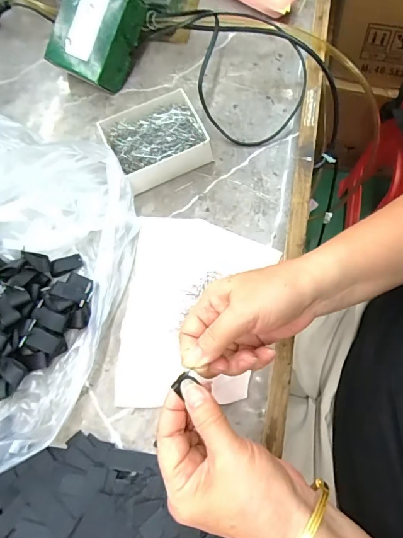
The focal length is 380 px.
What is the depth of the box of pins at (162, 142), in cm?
41.9
